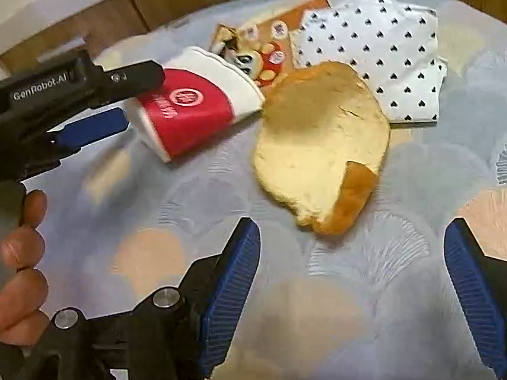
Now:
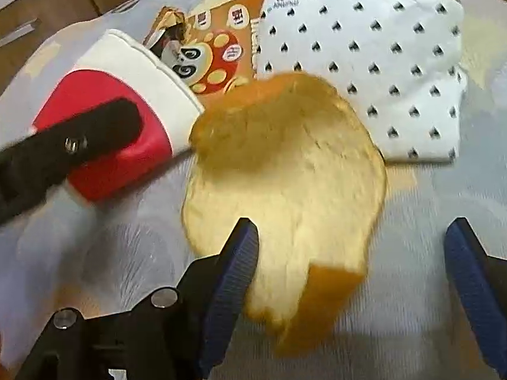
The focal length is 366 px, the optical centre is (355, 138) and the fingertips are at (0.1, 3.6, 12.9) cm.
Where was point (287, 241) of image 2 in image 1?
[325, 174]
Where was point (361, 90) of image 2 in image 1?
[372, 77]
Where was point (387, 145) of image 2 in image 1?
[390, 112]
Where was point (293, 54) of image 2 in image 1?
[325, 54]
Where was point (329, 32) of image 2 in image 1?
[349, 39]
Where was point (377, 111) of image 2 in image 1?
[383, 90]
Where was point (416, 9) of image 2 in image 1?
[406, 22]
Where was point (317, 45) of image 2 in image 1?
[341, 48]
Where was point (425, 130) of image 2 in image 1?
[415, 102]
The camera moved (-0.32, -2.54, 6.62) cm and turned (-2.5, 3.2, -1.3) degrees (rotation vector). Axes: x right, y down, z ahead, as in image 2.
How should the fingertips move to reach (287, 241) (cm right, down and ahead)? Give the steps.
Same point in image 1: (325, 174)
Lens distortion: small
Corrected for the turn = (325, 174) rotated by (2.5, -3.2, 1.3) degrees = (304, 157)
Parallax in y = 157 - 241 = -84 px
Pixels from centre = 157 - 138 = 19 px
Depth = (focal length × move down - pixels from centre × move ahead) / parallax = (366 × (-2.54) - 19 × 6.62) / (-84) = (-929.64 - 125.78) / (-84) = -1055.42 / (-84) = 12.6 cm
Right of the camera ≈ -2.4 cm
Down from the camera ≈ 3.7 cm
Offset = (right, down, depth) - fingertips = (-2.4, 3.7, 12.6) - (0.1, 3.6, 12.9) = (-2.5, 0.1, -0.3) cm
Is that point where the fingertips would close? maybe
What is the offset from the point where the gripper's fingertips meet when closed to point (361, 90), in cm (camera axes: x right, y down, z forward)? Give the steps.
Same point in image 1: (372, 77)
Lens distortion: too large to triangulate
Estimated depth ≈ 12.8 cm
Right of the camera = (x - centre x) × depth / focal length = (361 - 355) × 12.8 / 366 = 0.2 cm
Down from the camera = (y - centre y) × depth / focal length = (90 - 138) × 12.8 / 366 = -1.7 cm
Offset = (right, down, depth) - fingertips = (0.2, -1.7, 12.8) - (0.1, 3.6, 12.9) = (0.1, -5.3, -0.1) cm
Is that point where the fingertips would close? no
